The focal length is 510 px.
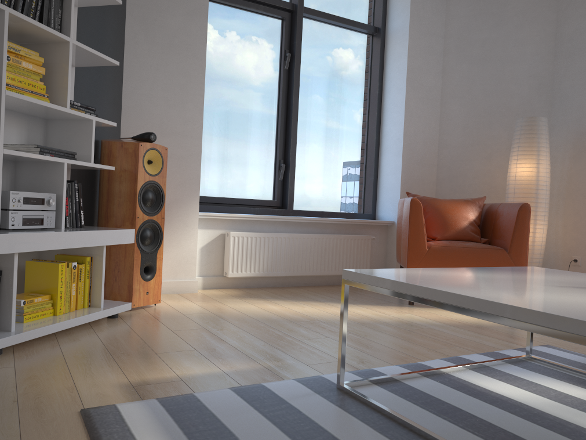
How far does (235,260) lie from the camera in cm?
405

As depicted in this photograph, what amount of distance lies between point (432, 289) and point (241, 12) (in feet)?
12.1

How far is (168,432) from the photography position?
144cm

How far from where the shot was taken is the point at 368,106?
16.9 feet

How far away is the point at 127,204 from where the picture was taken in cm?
305

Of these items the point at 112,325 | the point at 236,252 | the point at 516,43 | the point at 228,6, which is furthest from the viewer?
the point at 516,43

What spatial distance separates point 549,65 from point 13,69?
14.5 feet

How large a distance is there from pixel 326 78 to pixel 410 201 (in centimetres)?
175

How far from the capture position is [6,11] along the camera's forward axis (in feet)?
7.14

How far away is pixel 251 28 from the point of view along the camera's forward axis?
4.50m

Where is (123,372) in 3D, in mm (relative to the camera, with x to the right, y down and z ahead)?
(-644, 581, 1957)

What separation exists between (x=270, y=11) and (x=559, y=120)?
110 inches

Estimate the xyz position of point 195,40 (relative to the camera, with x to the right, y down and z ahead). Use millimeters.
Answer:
(-719, -1313, 3776)

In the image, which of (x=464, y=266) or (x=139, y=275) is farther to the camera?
(x=464, y=266)

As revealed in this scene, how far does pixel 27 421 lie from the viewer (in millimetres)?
1493

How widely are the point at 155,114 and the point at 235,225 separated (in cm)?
107

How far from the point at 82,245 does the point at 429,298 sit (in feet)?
5.73

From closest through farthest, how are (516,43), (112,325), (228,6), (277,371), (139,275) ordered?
(277,371) < (112,325) < (139,275) < (228,6) < (516,43)

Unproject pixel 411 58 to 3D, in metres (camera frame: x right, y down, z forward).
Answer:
(1.11, -1.51, 4.81)

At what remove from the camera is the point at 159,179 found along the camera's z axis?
126 inches

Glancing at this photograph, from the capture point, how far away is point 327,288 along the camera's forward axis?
443 cm

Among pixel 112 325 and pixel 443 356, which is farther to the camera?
pixel 112 325

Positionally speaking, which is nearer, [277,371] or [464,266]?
[277,371]
